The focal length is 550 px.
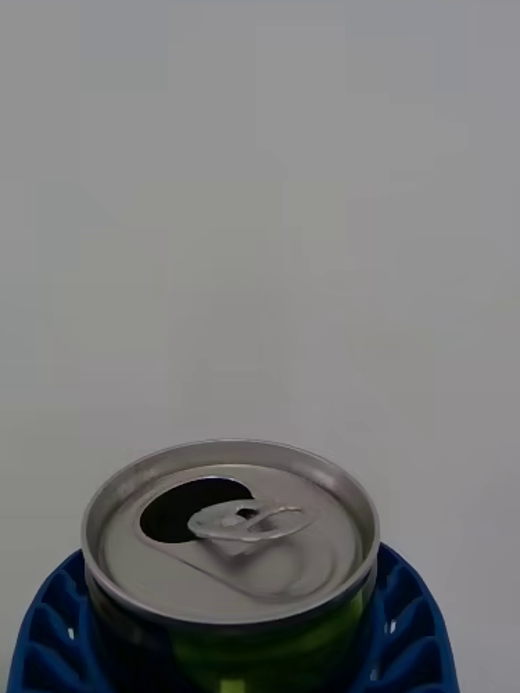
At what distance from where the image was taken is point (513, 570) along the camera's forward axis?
0.248 metres

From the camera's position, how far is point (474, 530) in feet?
0.783

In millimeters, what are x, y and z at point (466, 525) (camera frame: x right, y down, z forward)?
(89, 78, 238)

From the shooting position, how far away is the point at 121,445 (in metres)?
0.220

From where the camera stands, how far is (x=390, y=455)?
0.228m

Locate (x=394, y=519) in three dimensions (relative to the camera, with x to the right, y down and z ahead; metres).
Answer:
(0.058, 0.075, 0.237)

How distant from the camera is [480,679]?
0.277m

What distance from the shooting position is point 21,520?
0.224 meters

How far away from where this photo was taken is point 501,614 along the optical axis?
0.848ft

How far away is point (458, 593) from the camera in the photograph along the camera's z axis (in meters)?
0.252

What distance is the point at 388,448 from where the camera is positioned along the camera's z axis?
0.228 metres

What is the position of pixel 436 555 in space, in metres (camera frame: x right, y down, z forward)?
(0.078, 0.093, 0.243)
